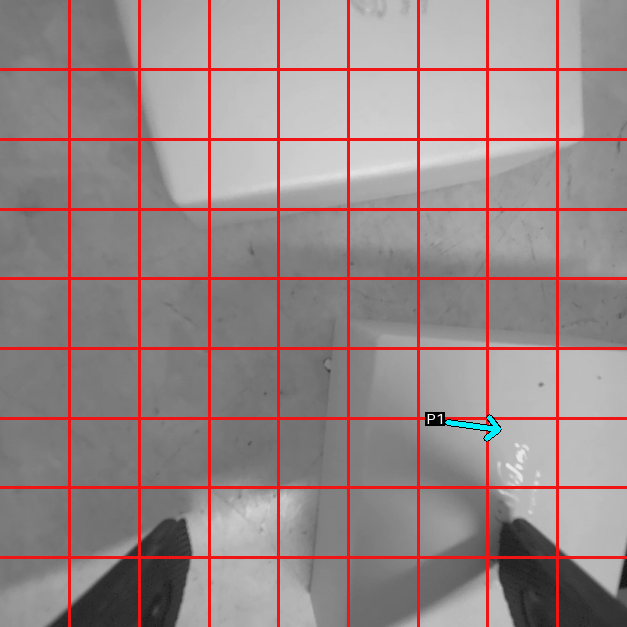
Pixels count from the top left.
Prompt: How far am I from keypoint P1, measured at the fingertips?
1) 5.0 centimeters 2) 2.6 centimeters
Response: 1

